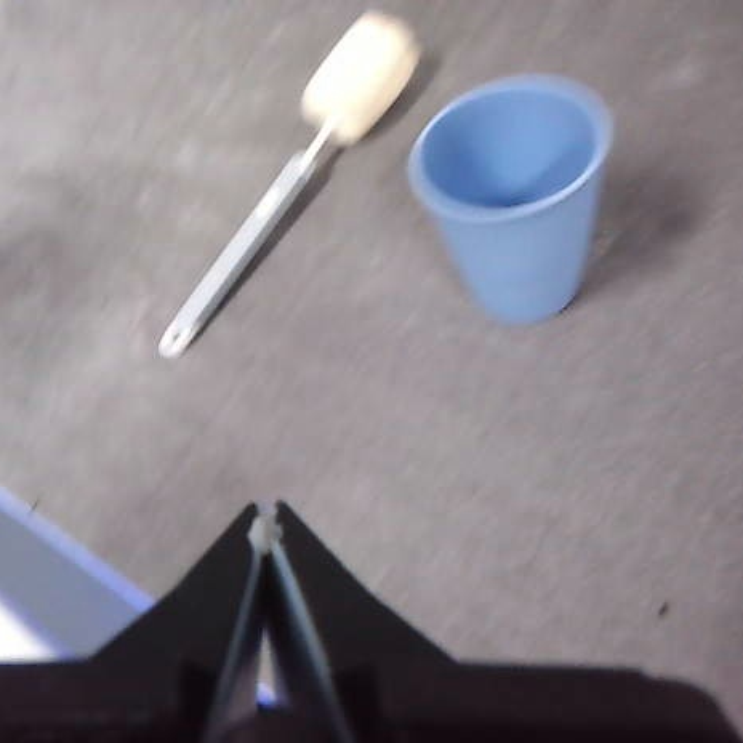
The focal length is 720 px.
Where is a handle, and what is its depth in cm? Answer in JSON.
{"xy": [295, 175], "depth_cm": 48.6}
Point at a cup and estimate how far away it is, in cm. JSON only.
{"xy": [505, 167], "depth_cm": 37.0}
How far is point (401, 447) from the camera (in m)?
0.388
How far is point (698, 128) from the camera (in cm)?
41.7
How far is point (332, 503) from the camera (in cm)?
38.6
